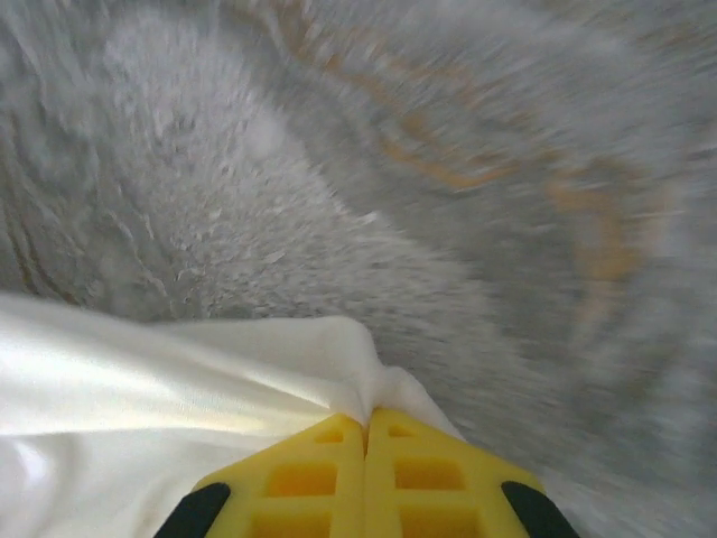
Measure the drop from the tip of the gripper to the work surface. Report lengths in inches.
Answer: 0.9 inches
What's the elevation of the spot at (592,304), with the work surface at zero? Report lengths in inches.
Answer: 0.0 inches
